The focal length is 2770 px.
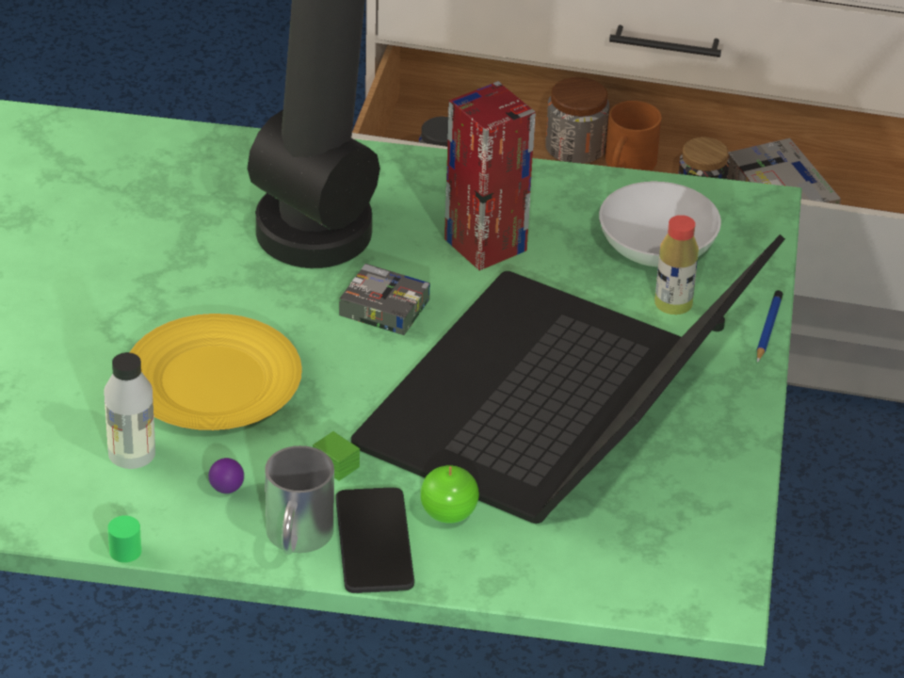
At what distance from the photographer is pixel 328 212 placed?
10.293 feet

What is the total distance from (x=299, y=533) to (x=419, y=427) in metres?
0.22

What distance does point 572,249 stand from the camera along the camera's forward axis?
127.24 inches

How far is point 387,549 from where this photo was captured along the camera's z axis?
2831mm

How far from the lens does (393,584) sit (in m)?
2.79

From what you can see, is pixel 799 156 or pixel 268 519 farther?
pixel 799 156

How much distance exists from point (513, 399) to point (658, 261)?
255 mm

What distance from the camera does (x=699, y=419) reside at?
3010 mm

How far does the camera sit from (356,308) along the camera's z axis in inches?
122.35

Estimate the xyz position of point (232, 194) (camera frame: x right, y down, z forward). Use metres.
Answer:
(-0.262, -0.172, 3.293)

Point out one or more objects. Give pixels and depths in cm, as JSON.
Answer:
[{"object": "ball", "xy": [226, 476], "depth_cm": 287.4}, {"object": "pencil", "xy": [769, 324], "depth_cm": 312.2}]

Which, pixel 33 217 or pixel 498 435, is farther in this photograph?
pixel 33 217

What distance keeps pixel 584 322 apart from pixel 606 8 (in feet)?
2.60

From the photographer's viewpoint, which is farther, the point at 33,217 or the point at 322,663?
the point at 322,663

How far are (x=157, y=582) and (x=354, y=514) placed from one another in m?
0.21

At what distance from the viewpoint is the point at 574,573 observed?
9.268 feet

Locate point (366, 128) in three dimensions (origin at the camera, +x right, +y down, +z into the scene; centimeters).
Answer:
(-11.9, -29.3, 385.1)

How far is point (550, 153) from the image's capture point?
3962mm
